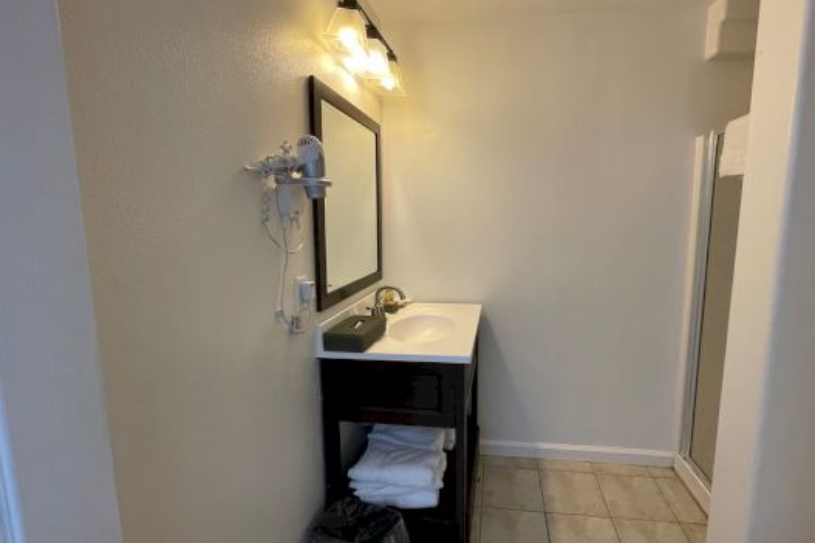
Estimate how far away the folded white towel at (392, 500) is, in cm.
151.9
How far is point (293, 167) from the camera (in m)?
1.070
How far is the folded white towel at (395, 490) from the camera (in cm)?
152.1
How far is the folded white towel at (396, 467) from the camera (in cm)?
153.6
